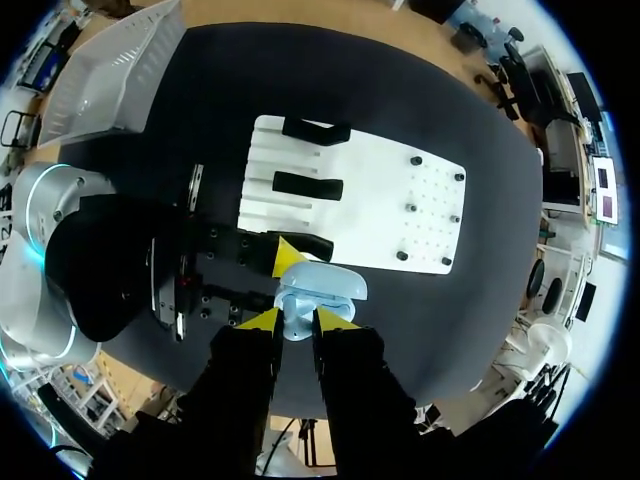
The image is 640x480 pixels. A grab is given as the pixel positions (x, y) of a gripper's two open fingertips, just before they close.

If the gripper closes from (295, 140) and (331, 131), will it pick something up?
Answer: No

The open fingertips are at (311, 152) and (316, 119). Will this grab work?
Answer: Yes

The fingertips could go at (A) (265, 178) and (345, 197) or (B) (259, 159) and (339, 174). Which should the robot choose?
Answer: A

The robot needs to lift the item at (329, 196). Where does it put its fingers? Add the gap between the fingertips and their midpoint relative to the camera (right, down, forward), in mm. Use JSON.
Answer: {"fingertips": [[265, 180], [345, 195]], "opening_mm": 87, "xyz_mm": [-1, -49, 222]}

